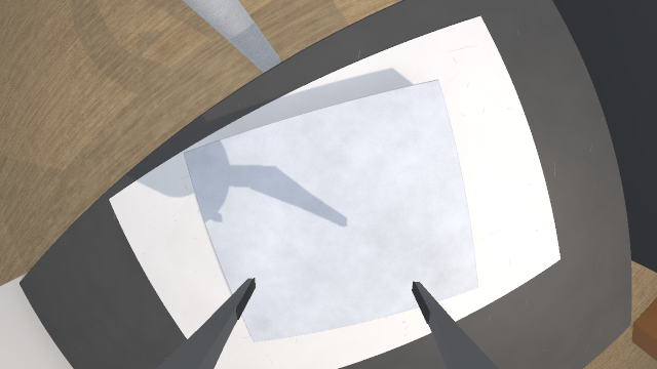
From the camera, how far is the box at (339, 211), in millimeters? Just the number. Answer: 234
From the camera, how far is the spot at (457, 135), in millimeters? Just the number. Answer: 276
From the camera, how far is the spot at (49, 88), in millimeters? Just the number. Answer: 1168
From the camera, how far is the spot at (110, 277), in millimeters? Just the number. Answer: 315
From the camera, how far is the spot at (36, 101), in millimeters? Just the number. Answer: 1180
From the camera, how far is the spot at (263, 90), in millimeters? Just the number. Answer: 279
